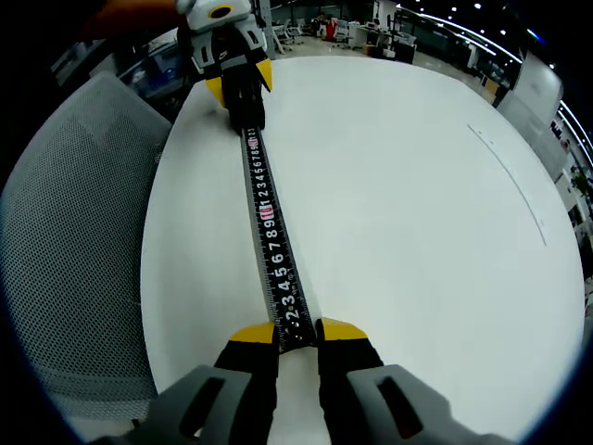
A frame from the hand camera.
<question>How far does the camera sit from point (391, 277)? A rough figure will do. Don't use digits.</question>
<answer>One hundred forty millimetres.</answer>
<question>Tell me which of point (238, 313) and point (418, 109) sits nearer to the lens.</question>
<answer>Point (238, 313).</answer>
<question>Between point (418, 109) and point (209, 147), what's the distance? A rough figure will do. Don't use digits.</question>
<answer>Three hundred sixty-four millimetres.</answer>
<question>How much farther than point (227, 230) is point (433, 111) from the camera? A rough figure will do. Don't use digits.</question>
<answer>One hundred four millimetres.</answer>
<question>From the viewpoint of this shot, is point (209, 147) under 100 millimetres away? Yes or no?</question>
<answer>No.</answer>
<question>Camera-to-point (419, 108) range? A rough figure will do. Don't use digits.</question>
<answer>Two hundred seventy-two millimetres.</answer>
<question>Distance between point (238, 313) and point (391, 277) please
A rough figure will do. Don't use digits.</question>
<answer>One hundred twenty-two millimetres.</answer>
